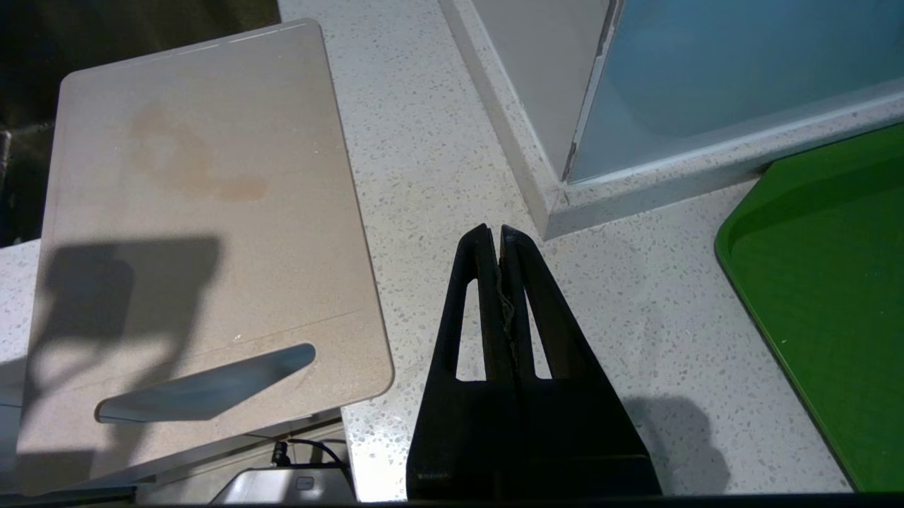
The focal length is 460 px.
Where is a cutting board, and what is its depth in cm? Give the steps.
Pixel: (198, 212)
Edges: (35, 288), (360, 213)
Size in the image = sqrt((360 - 35)**2 + (288 - 213)**2) = 334 px
True size ~ 27.4 cm
Depth = focal length * true size / size in the image = 460 * 27.4 / 334 = 37.7 cm
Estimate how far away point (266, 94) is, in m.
0.449
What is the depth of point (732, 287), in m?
0.346
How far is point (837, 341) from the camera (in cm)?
32.2
